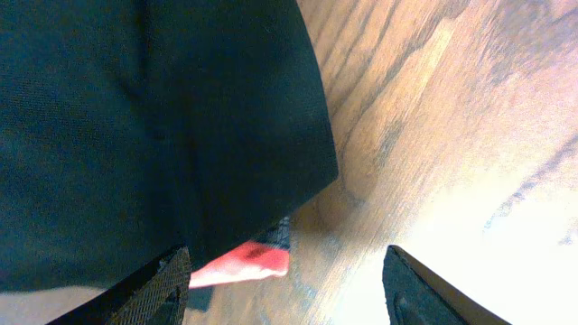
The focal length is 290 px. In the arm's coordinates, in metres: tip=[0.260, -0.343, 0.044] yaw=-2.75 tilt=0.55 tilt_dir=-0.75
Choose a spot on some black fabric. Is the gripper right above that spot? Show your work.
Black fabric: at (167, 141)
Spot straight below the gripper: (312, 239)
Gap right in the image ≈ -0.057 m
Gap up in the image ≈ 0.044 m
Image right, in the arm's axes = (cos(yaw), sin(yaw)) = (cos(-2.75), sin(-2.75)) = (-0.924, -0.382)
Image up, in the arm's axes = (-sin(yaw), cos(yaw)) = (0.382, -0.924)
Move = gap right · image right + gap up · image up = -0.057 · (-0.924, -0.382) + 0.044 · (0.382, -0.924) = (0.069, -0.019) m
New position = tip + move = (0.260, -0.343) + (0.069, -0.019) = (0.329, -0.362) m
Distance to move = √(0.069² + (-0.019)²) = 0.072 m
Lined up (within 0.02 m)? 0.072 ≥ 0.02, so no
